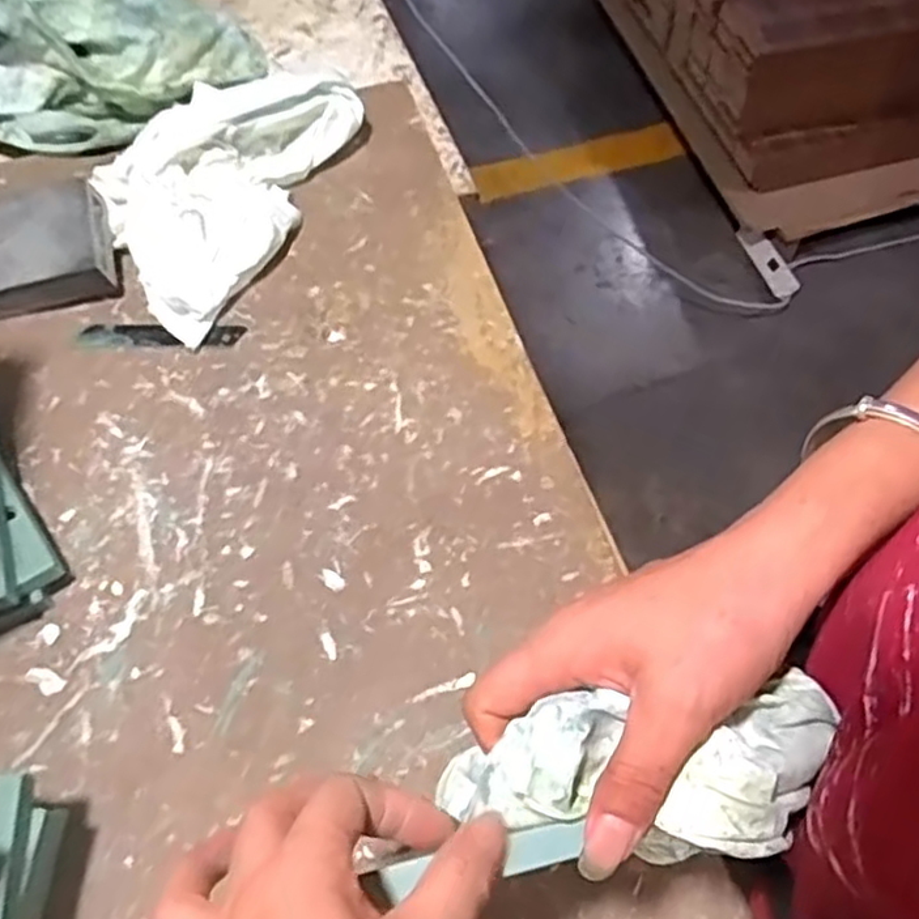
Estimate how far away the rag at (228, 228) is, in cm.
55.6
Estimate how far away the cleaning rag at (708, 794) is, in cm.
27.9
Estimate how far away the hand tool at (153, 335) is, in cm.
52.2
